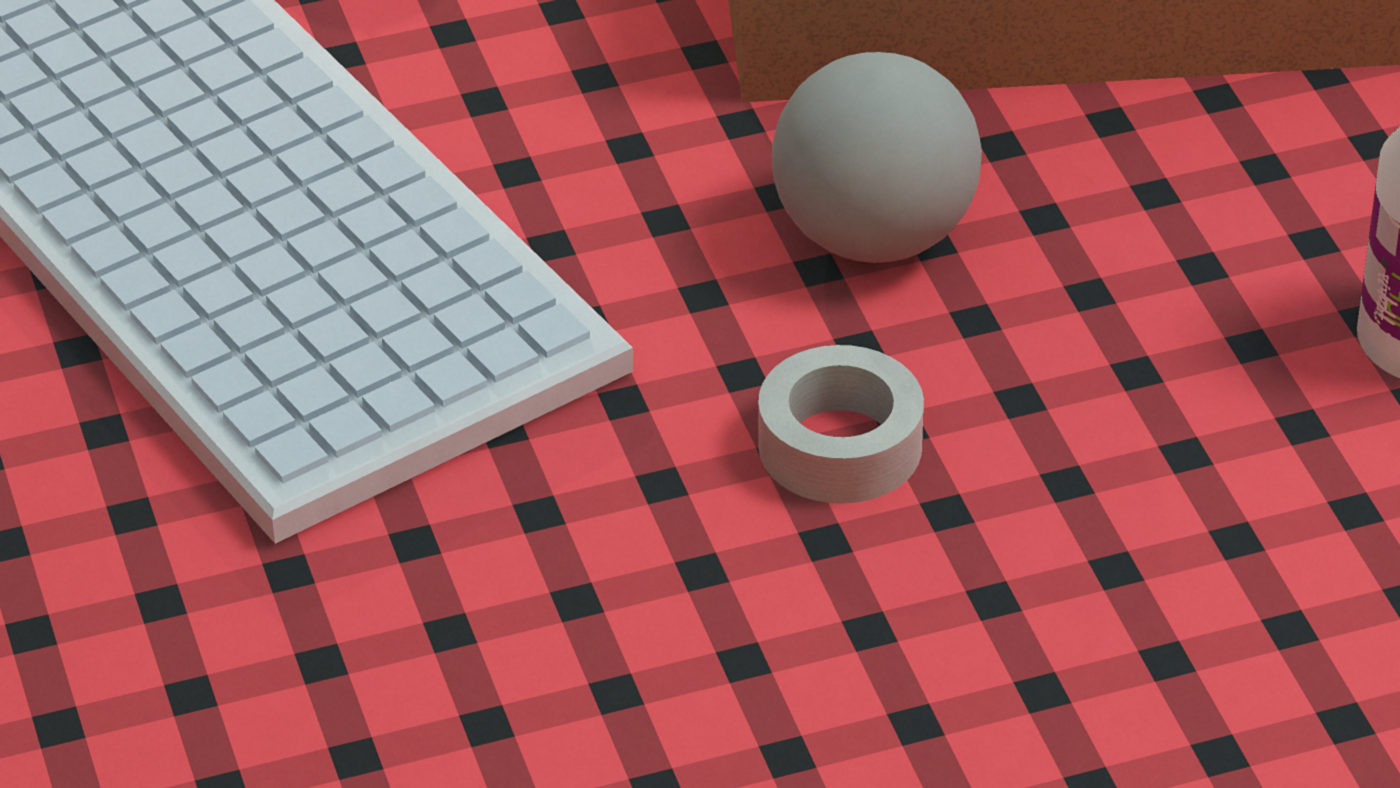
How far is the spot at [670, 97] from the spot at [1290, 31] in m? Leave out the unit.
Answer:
0.21
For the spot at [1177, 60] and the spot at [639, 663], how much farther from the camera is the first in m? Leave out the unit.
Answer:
0.19
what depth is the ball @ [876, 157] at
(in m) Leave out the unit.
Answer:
1.31
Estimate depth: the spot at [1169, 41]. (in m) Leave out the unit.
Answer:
1.42
